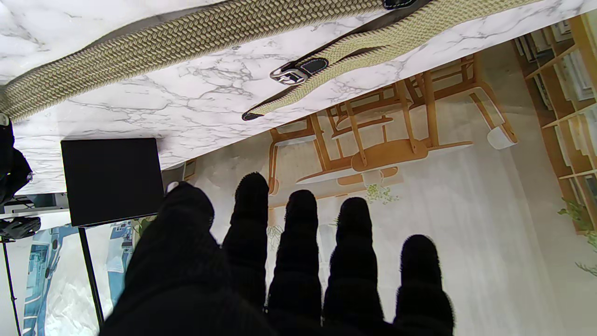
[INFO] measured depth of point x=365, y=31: 271mm
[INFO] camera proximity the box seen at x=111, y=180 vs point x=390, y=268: the box seen at x=111, y=180
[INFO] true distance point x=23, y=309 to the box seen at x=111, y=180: 2862mm
